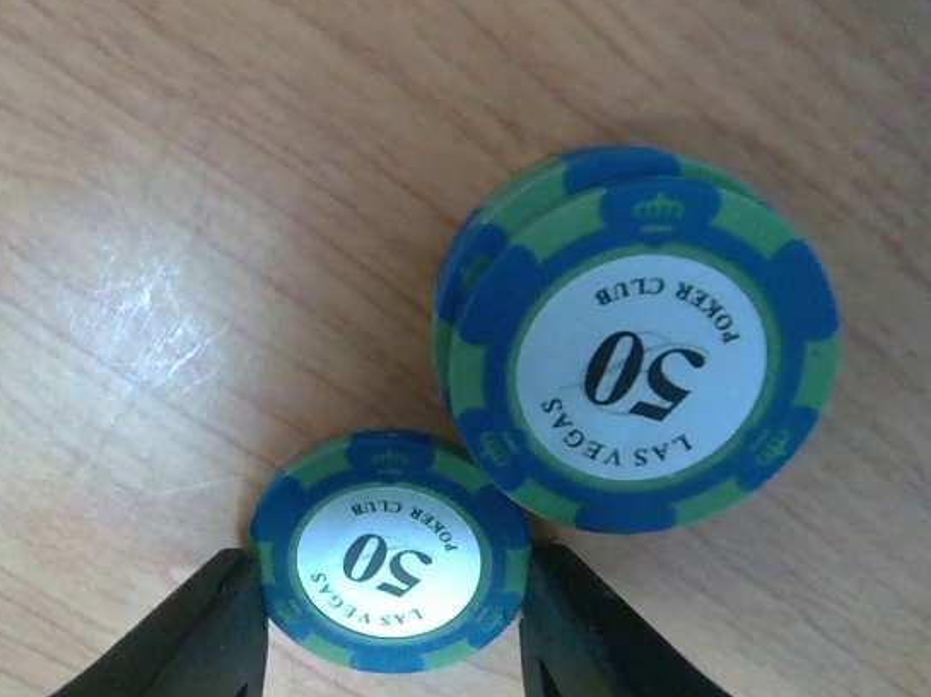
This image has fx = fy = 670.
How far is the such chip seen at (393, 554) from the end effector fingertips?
Approx. 1.0 cm.
